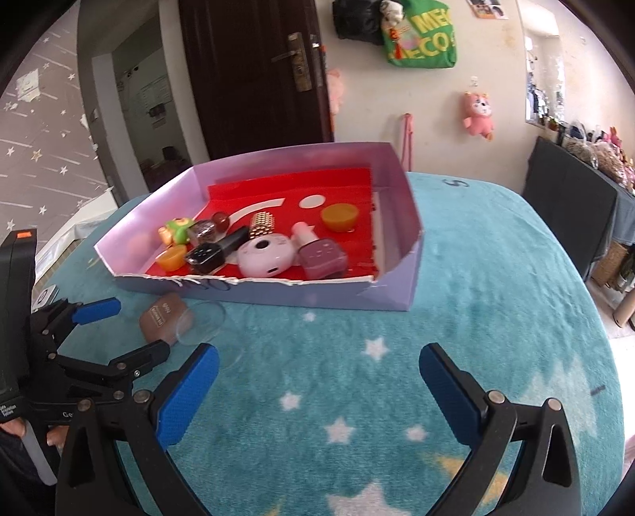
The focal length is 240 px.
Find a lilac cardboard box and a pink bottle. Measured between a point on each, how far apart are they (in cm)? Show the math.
Lilac cardboard box: pixel (129, 248), depth ≈ 22.7 cm
Pink bottle: pixel (322, 258), depth ≈ 18.2 cm
Gap across the image ≈ 23.2 cm
Depth gap = 22.7 - 18.2 = 4.5 cm
Total distance = √(gap across the image² + depth gap²) = √(23.2² + 4.5²) = 23.6 cm
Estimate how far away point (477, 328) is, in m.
0.140
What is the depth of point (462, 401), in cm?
6.2
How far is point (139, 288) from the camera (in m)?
0.201
